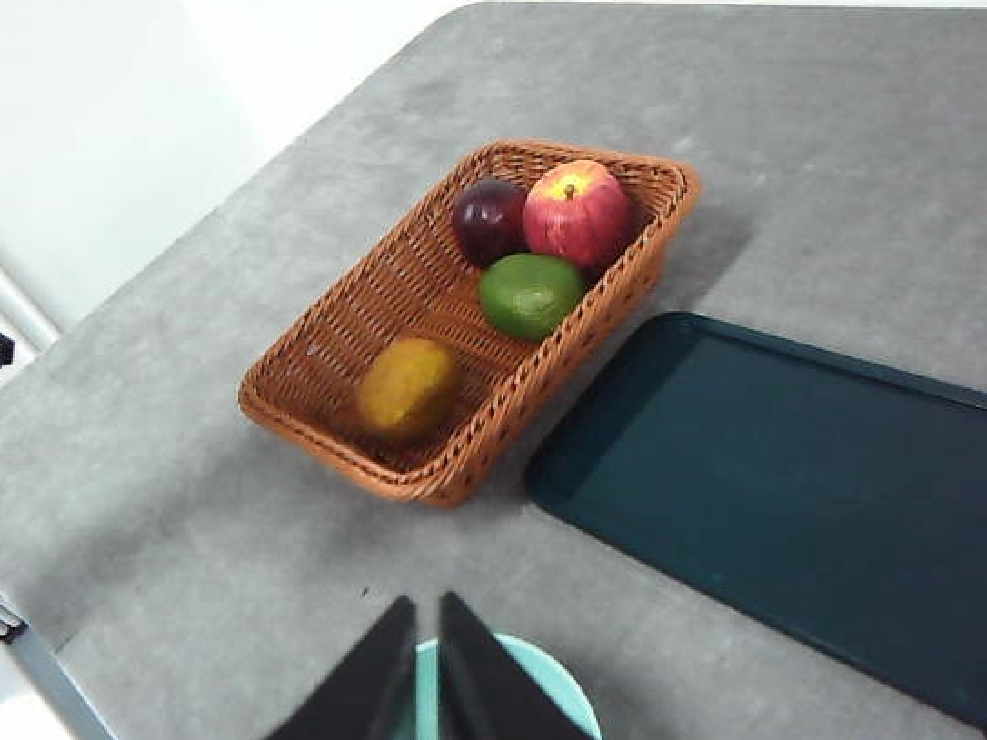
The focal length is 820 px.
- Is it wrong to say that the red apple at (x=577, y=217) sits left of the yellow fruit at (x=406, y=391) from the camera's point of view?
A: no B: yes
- B: yes
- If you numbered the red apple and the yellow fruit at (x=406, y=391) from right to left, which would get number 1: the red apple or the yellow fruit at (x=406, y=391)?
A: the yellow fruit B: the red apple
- B: the red apple
